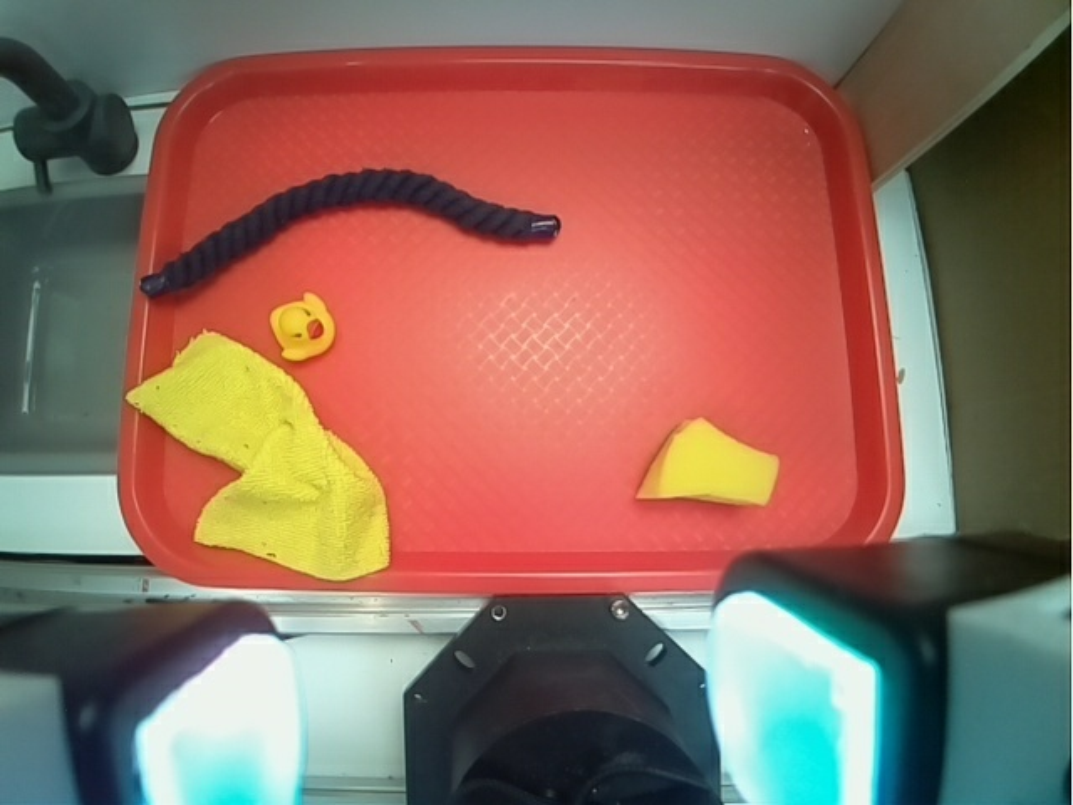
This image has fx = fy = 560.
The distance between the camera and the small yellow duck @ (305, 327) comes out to 29.8 cm.
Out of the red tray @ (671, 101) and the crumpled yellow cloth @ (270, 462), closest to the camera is the crumpled yellow cloth.
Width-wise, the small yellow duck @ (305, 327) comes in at 3.2 cm.
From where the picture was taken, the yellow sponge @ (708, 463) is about 28.6 cm away.
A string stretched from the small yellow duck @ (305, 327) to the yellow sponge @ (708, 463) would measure 22.6 cm.
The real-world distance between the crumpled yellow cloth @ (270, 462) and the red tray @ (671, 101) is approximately 31.4 cm.
